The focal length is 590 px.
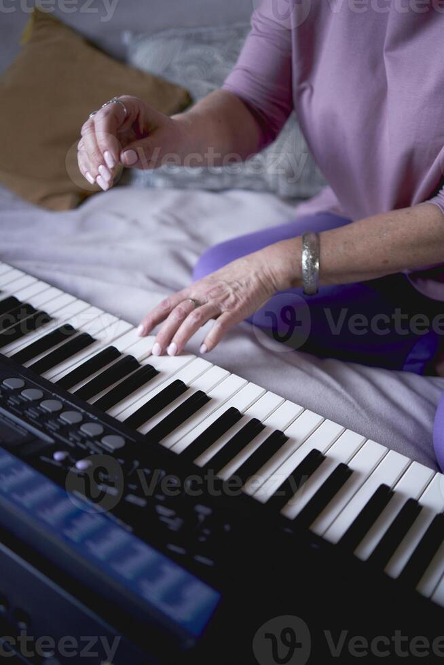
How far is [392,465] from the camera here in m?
0.76

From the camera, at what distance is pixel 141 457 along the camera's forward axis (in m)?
0.70

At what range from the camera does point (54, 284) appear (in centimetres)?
125

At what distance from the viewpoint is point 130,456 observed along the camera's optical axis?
0.70 meters

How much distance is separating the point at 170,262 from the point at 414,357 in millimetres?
579

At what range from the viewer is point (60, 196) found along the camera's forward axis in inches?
63.9

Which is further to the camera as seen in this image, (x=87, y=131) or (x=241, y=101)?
(x=241, y=101)

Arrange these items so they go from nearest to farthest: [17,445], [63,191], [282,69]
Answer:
[17,445]
[282,69]
[63,191]

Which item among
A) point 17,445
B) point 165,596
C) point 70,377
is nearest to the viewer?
point 165,596

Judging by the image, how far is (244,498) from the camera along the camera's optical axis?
67cm

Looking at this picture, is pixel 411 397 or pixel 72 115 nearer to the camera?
pixel 411 397

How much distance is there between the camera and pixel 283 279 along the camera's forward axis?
103 cm

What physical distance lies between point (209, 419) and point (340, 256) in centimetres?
40

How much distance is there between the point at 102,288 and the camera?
1258 mm

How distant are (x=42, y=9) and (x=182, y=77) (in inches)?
20.1

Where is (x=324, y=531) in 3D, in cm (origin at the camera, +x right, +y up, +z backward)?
(12, -22, -67)

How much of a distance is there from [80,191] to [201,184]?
341 mm

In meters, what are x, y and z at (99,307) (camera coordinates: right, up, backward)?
(-0.25, 0.05, -1.22)

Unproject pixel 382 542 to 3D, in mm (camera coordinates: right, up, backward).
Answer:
(180, -235, -665)

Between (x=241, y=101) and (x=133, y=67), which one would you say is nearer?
(x=241, y=101)

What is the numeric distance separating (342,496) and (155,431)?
246 millimetres

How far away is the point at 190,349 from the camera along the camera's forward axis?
1035 mm

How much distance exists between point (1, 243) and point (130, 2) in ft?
3.05
